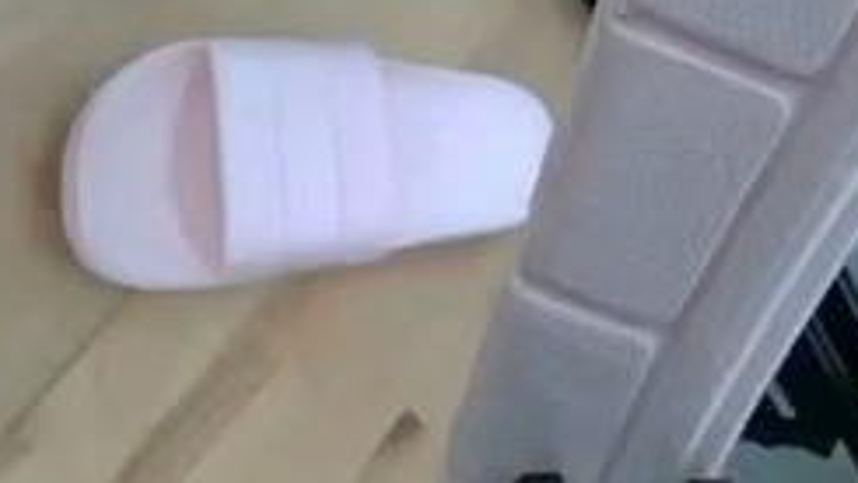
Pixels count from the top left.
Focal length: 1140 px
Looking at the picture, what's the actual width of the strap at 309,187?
Roughly 6.8 centimetres.
